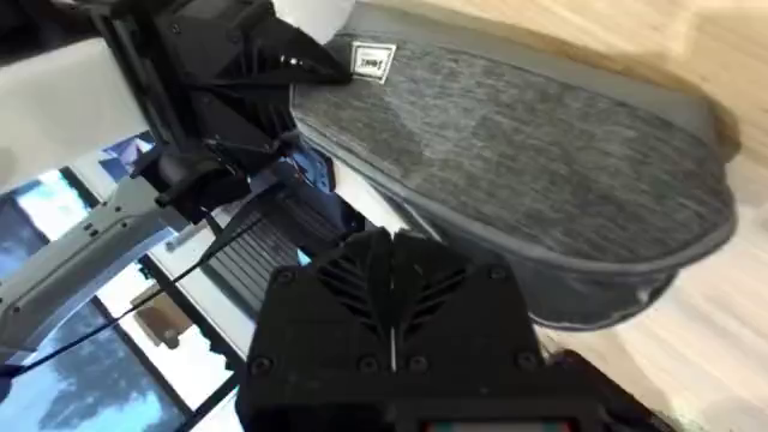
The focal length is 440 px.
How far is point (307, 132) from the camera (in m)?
0.241
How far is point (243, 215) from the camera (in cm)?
211.2
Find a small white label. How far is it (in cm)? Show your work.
Location: (372, 54)
Opposite edges: (370, 79), (374, 44)
Apparent span = √((374 - 370)² + (79 - 44)²) = 35 px
Physical span ≈ 2.1 cm
Distance = focal length × physical span / apparent span = 440 × 2.1 / 35 = 26.4 cm
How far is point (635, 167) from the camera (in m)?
0.169
